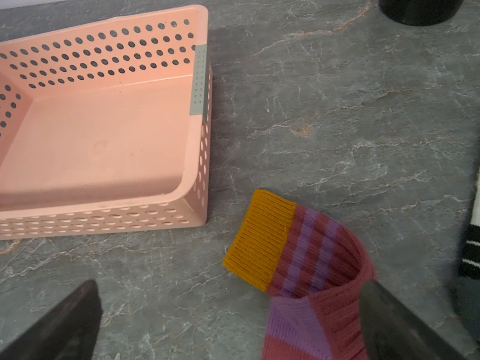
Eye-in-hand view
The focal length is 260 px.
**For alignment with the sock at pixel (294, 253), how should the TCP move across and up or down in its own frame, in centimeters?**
right by 5.3; down by 7.9

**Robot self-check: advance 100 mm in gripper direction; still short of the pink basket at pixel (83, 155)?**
yes

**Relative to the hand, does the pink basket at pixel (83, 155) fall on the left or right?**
left

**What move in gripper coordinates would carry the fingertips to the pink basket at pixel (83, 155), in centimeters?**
left by 17.4; down by 6.0; forward by 21.3

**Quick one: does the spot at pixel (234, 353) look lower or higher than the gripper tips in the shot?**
lower

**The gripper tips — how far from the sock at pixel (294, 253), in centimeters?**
13.4

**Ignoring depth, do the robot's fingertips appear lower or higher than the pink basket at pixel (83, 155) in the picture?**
lower

